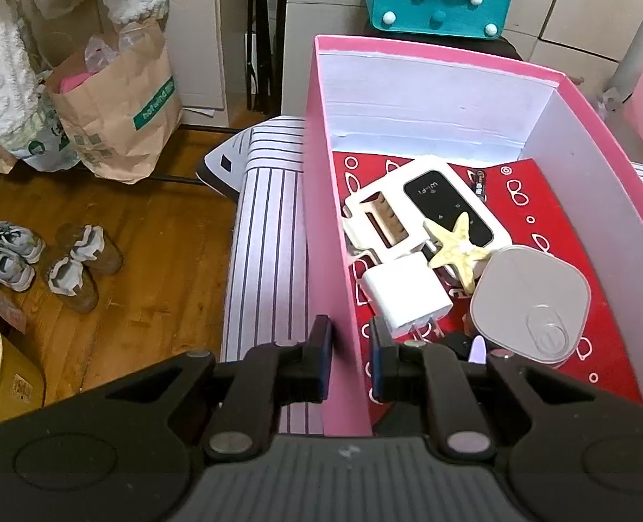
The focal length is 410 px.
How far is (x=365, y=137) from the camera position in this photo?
30.6 cm

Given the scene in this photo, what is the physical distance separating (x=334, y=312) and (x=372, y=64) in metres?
0.19

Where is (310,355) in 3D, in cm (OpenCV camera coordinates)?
(-0.3, 2.6, 11.0)

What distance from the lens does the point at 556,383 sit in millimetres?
72

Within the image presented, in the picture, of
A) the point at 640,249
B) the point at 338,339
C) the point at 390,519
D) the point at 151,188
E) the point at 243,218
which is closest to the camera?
the point at 390,519

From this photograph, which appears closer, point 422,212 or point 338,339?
point 338,339

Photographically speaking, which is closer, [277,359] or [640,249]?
[277,359]

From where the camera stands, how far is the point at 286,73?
0.99 meters

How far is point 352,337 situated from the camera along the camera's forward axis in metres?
0.13

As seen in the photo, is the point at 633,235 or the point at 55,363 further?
the point at 55,363

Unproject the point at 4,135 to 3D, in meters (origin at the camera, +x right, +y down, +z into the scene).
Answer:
(-0.599, -0.217, 0.554)

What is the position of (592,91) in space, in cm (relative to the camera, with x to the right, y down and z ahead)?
(89.2, -54.7, 102.3)

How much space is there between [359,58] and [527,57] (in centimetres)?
99.9

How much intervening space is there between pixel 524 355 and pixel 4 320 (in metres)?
1.09

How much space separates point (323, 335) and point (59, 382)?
3.252ft

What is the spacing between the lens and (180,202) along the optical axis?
113.8 cm

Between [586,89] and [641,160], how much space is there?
1.035 feet

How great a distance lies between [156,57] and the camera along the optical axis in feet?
2.81

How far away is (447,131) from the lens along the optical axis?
0.31 metres

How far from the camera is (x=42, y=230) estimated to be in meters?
1.04

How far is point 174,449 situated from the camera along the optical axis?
5.7 centimetres

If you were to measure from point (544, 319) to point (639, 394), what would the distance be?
0.314 ft

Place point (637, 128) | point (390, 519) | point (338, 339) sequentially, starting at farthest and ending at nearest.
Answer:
point (637, 128) > point (338, 339) > point (390, 519)
